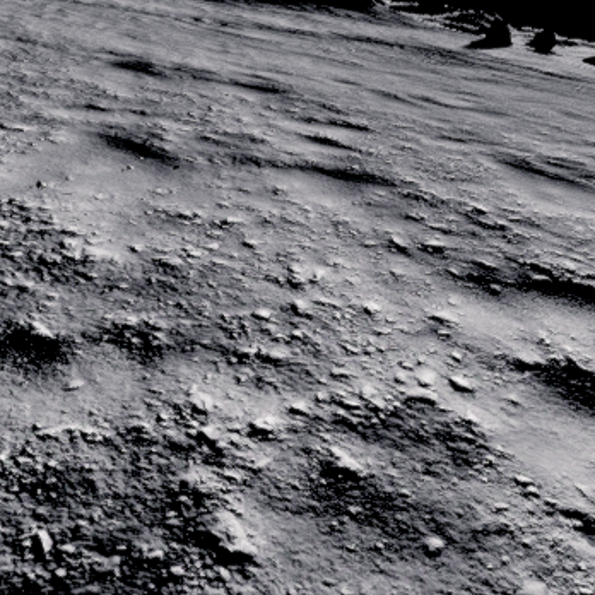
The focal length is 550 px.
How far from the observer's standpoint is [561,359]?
246 cm

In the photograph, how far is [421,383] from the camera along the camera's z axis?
2237 millimetres

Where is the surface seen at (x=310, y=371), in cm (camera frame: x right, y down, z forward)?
(7, 29, 226)

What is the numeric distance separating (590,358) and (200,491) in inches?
73.4

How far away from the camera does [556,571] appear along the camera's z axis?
1.54 meters

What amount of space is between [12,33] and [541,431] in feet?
34.5

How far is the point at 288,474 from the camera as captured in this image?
5.92 ft

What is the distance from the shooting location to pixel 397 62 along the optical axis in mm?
14977

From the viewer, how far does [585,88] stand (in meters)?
15.3

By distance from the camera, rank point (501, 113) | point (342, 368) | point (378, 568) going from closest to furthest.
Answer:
point (378, 568) → point (342, 368) → point (501, 113)

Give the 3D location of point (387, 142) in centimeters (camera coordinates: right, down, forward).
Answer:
(104, -178, 603)

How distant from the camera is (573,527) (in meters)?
1.67

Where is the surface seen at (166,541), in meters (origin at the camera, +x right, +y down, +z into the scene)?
(-0.32, 0.63, 1.60)

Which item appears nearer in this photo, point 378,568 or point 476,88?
point 378,568

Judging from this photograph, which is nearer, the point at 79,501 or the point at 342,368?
the point at 79,501

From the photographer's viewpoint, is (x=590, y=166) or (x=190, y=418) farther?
(x=590, y=166)

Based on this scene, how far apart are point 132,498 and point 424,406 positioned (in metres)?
1.04

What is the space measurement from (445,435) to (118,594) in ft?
3.59

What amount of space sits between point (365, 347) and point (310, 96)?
655 cm

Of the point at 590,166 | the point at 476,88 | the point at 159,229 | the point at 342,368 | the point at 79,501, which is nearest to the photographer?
the point at 79,501

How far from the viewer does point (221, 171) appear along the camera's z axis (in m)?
4.38

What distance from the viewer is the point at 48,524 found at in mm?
1631

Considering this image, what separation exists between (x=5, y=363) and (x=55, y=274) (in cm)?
68
